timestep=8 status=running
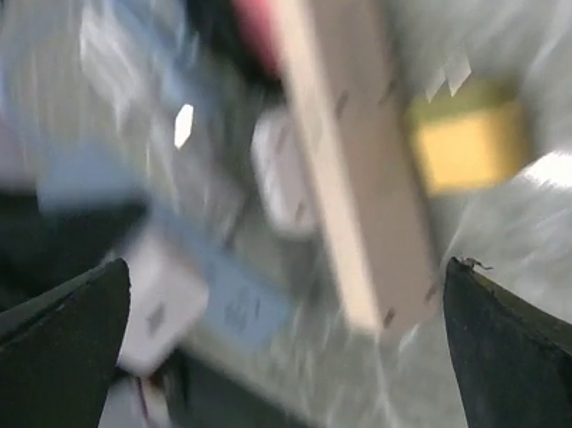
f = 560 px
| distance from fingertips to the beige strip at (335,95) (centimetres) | 14.7 |
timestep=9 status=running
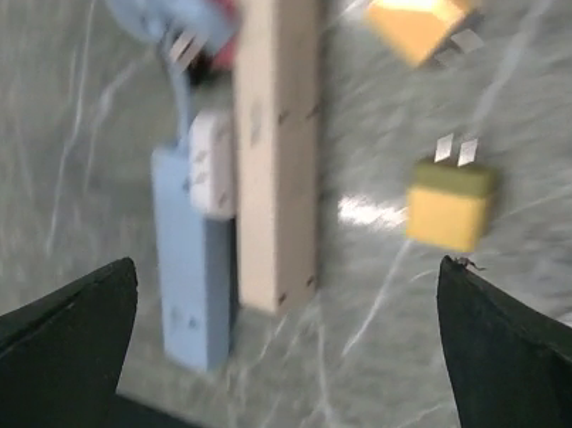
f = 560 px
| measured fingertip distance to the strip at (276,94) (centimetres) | 18.1 |
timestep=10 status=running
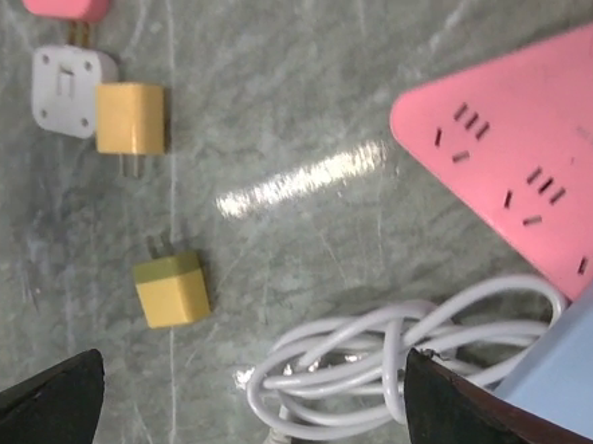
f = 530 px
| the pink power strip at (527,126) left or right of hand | right |
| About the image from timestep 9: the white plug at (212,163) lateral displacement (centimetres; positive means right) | -4.8 |
